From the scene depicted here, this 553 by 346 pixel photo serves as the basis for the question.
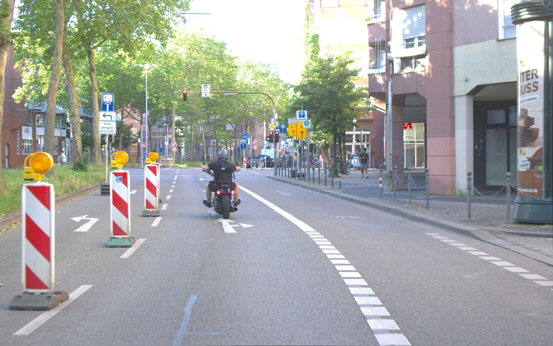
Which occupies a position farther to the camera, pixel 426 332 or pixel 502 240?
pixel 502 240

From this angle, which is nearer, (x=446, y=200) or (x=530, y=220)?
(x=530, y=220)

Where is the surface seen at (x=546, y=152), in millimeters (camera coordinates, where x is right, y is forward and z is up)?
(5317, 19273, 320)

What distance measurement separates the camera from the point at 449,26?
31383 millimetres

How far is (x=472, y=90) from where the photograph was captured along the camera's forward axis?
100 feet

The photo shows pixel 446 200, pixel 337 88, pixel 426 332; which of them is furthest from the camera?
pixel 337 88

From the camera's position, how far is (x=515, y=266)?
13878 millimetres

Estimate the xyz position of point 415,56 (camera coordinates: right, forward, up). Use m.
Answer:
(4.68, 32.84, 3.74)

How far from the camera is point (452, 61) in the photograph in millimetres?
31340

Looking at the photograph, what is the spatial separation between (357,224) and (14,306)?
12.6 meters

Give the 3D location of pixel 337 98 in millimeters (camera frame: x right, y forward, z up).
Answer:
(3678, 57477, 4098)

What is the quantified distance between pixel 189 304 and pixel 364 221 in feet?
43.4

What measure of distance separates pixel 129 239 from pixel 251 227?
5.22m

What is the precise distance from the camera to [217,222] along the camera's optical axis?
21936 mm

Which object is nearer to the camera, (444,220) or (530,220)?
(530,220)

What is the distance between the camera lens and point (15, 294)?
34.6 ft

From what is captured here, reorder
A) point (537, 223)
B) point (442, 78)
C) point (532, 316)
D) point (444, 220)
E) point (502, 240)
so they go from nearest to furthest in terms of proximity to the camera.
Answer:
point (532, 316), point (502, 240), point (537, 223), point (444, 220), point (442, 78)

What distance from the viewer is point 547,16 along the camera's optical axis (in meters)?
19.2

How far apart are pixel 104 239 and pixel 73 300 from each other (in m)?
7.26

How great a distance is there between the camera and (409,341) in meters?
8.25

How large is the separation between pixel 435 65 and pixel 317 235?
48.5ft

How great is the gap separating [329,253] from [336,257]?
409 millimetres

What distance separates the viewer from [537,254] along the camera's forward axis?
51.3ft
